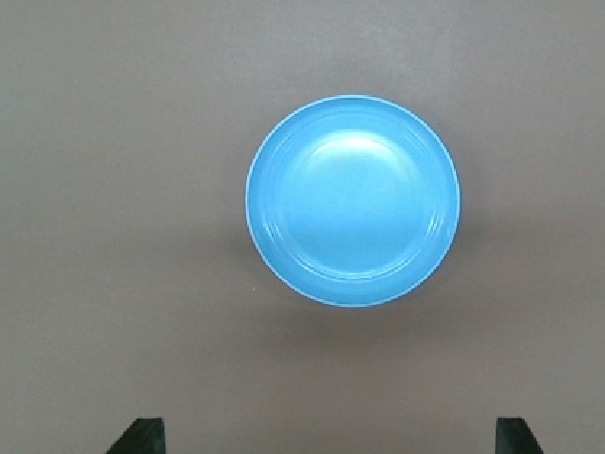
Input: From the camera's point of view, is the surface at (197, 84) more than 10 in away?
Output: Yes
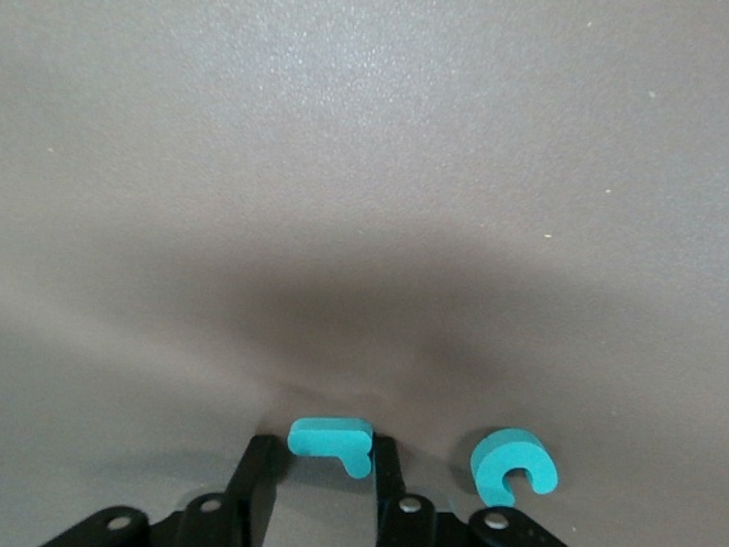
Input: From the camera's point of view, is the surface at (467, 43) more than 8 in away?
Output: No
